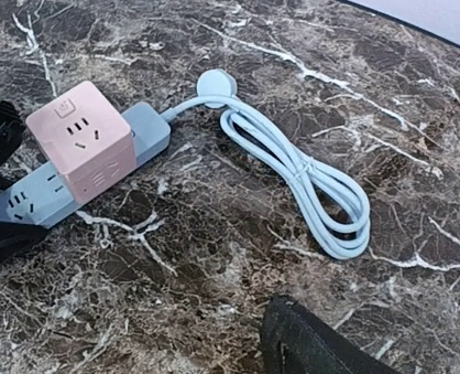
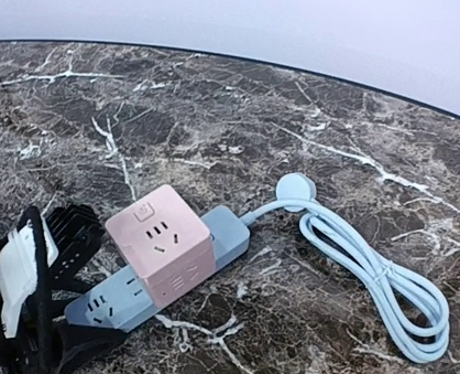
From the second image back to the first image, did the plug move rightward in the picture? no
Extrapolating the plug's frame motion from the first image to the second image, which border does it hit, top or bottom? bottom
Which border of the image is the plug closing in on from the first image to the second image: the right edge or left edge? right edge
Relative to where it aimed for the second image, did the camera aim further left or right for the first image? right
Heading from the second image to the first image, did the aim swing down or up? down
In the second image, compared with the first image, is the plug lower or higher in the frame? lower
